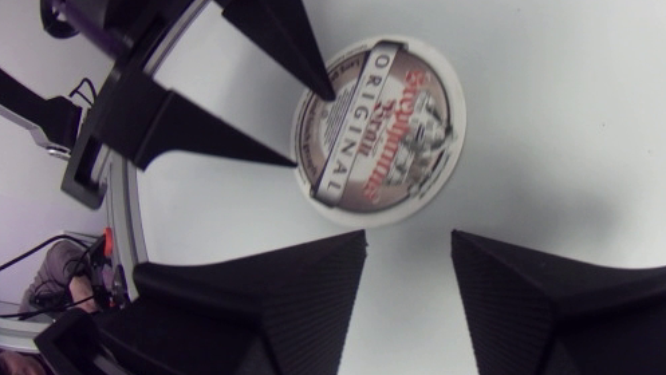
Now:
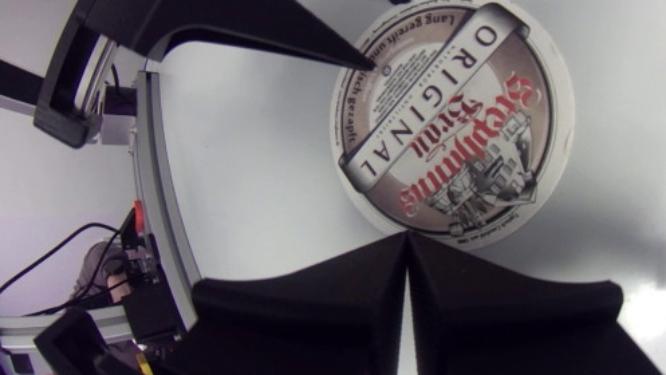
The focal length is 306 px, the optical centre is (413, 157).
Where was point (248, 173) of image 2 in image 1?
[214, 252]
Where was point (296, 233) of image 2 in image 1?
hidden
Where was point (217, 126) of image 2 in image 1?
[190, 199]
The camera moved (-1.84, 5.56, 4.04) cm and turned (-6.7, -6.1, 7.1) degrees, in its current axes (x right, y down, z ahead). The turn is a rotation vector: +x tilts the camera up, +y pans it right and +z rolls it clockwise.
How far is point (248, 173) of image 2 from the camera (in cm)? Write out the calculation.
In image 1: (214, 252)
Lens distortion: too large to triangulate
Depth by eye: about 17.0 cm
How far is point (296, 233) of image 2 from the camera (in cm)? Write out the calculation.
In image 1: hidden, so can't triangulate
Depth by eye: about 14.7 cm
